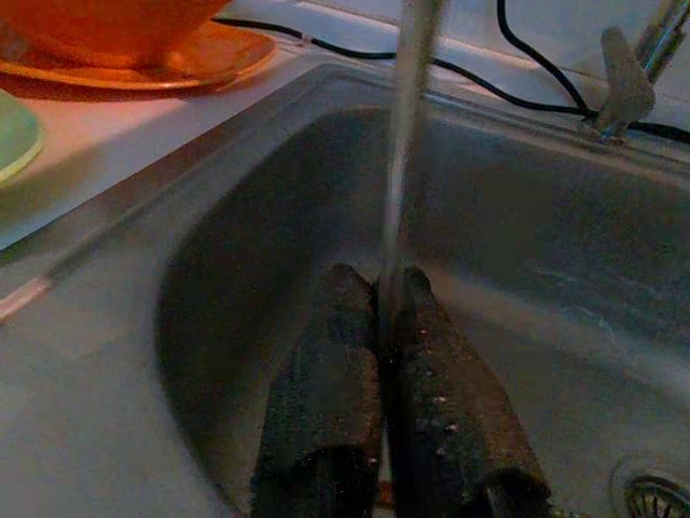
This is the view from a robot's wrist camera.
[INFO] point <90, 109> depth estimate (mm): 230
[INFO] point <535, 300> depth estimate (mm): 420
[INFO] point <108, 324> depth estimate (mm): 116
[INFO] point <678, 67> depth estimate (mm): 384
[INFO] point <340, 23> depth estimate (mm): 426
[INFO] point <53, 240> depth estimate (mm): 136
